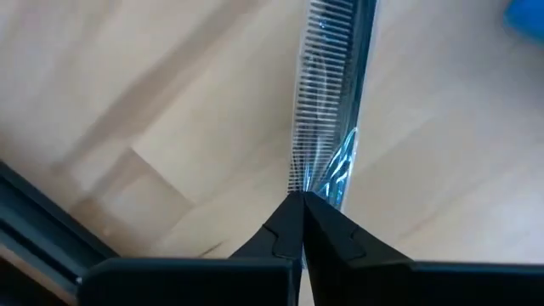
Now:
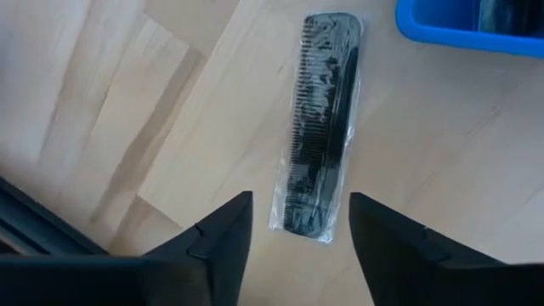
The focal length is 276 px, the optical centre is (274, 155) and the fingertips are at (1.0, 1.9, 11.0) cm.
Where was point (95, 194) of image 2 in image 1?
[65, 139]
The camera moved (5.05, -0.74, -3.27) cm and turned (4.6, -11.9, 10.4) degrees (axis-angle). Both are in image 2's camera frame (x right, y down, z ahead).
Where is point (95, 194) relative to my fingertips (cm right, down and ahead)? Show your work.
Same point in image 1: (65, 139)
Lens distortion: small
With the camera's turn undone = (65, 139) rotated by (-4.6, 11.9, -10.4) degrees = (145, 191)
Shift in x = 145 − 95 = 50 px
Pixels from centre = 145 − 274 = -129 px
Depth = (focal length × move right − pixels from centre × move ahead) / shift = (276 × 5.05 − (-129) × (-3.27)) / 50 = (1393.8 − 421.83) / 50 = 971.97 / 50 = 19.4 cm
Right of the camera = (x − centre x) × depth / focal length = (95 − 274) × 19.4 / 276 = -12.6 cm
Down from the camera = (y − centre y) × depth / focal length = (194 − 155) × 19.4 / 276 = 2.7 cm
From the fingertips = (right, down, depth) − fingertips = (-12.6, 2.7, 19.4) − (1.0, 1.9, 11.0) = (-13.6, 0.8, 8.4) cm
Is that point where the fingertips would close? no
